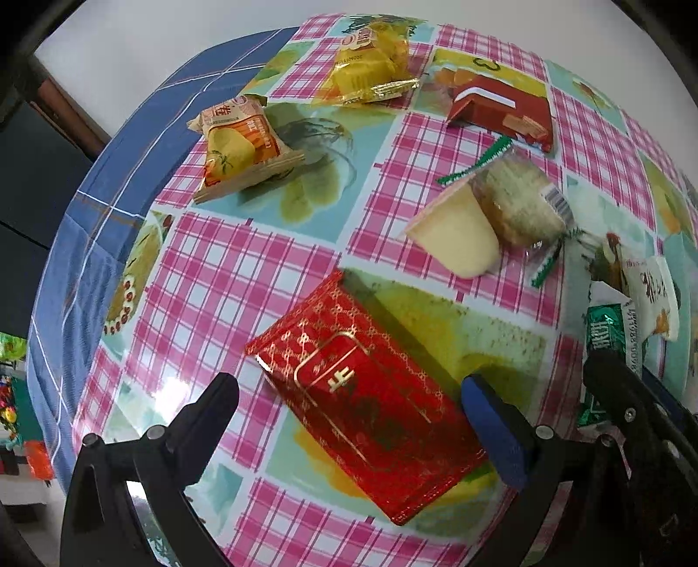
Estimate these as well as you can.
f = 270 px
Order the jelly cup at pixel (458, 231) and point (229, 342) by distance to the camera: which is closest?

the jelly cup at pixel (458, 231)

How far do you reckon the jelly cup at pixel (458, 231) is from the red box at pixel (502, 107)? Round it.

12 cm

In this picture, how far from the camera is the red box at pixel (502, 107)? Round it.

12 cm

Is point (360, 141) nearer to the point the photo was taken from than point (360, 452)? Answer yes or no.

no

